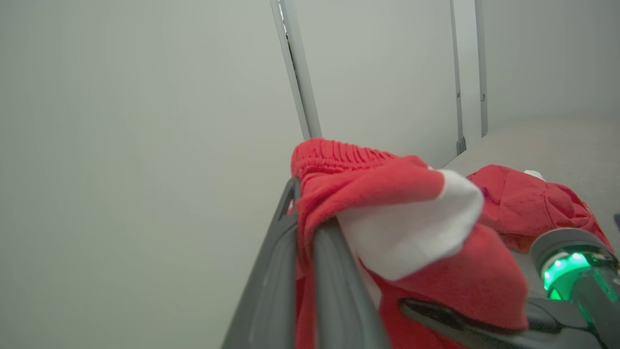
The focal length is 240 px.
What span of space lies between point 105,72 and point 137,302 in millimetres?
483

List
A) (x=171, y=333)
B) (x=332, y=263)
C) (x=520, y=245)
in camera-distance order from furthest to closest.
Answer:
(x=171, y=333) > (x=520, y=245) > (x=332, y=263)

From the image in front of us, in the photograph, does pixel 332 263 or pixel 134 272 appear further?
pixel 134 272

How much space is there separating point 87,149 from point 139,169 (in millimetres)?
93

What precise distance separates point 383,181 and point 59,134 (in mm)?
576

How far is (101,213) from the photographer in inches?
17.76

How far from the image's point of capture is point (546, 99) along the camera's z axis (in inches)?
41.48

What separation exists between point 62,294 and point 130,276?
11.4 cm

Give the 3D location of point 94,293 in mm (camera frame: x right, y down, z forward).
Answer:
(-434, 255, 450)

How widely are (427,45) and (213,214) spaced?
123.2 centimetres

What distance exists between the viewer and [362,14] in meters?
0.84

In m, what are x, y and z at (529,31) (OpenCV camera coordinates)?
(0.997, -0.614, 1.018)

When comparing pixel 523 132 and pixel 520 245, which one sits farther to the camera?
pixel 523 132

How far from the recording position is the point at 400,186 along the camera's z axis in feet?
0.26

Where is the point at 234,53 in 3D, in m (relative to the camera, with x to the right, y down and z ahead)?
(-0.188, -0.283, 0.584)

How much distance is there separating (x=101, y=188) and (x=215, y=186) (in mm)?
222

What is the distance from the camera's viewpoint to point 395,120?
1.05m

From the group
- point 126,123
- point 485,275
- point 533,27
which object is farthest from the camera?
point 533,27

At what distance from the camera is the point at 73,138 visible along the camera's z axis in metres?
0.41

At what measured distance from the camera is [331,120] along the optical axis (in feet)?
2.66

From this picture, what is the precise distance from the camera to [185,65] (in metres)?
0.52

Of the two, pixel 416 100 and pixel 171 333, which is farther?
pixel 416 100

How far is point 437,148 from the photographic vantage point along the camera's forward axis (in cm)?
134.1
